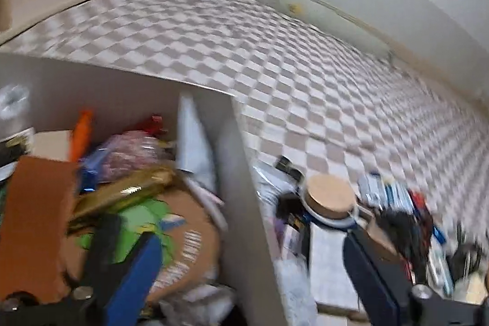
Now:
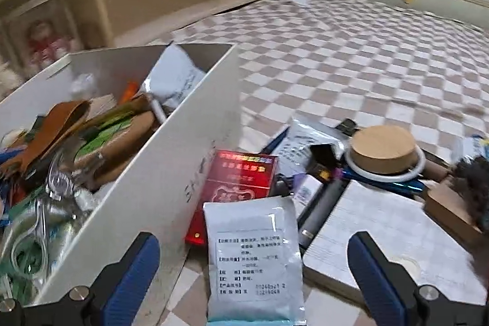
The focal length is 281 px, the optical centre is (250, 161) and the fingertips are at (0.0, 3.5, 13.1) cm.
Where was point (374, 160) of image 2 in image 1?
[330, 210]
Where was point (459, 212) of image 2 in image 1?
[388, 245]
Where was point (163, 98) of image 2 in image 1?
[197, 173]
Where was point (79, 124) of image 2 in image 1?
[74, 204]
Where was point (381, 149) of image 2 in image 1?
[334, 201]
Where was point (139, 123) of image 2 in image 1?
[195, 216]
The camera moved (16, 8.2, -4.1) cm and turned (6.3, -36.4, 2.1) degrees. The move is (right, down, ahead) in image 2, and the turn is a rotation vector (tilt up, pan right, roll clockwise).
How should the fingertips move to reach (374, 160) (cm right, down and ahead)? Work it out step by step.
Match in image 1: (330, 210)
Lens distortion: small
With the camera's turn undone = (330, 210) rotated by (-6.3, 36.4, -2.1) degrees = (628, 274)
Shift in x = 628 - 374 = 254 px
Pixels from centre = 628 - 250 = 378 px
Depth = (focal length * move right - pixels from centre * move ahead) / shift = (281 * 16 - 378 * (-4.1)) / 254 = (4496 - (-1549.8)) / 254 = 6045.8 / 254 = 23.8 cm
Right of the camera ~ 11.2 cm
Down from the camera ~ 0.0 cm
From the fingertips = (right, down, depth) - fingertips = (11.2, 0.0, 23.8) - (0.0, 3.5, 13.1) = (11.2, -3.5, 10.7) cm
Between the fingers? no
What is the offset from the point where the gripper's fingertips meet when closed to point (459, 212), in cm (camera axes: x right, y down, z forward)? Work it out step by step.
Match in image 1: (388, 245)
Lens distortion: large, but it mostly cancels out here
With the camera's turn undone = (388, 245) rotated by (-6.3, 36.4, -2.1) degrees = (835, 371)
Shift in x = 835 - 459 = 376 px
Pixels from centre = 835 - 250 = 585 px
Depth = (focal length * move right - pixels from centre * move ahead) / shift = (281 * 16 - 585 * (-4.1)) / 376 = (4496 - (-2398.5)) / 376 = 6894.5 / 376 = 18.3 cm
Right of the camera ~ 17.3 cm
Down from the camera ~ 4.2 cm
From the fingertips = (right, down, depth) - fingertips = (17.3, 4.2, 18.3) - (0.0, 3.5, 13.1) = (17.3, 0.7, 5.2) cm
Between the fingers? no
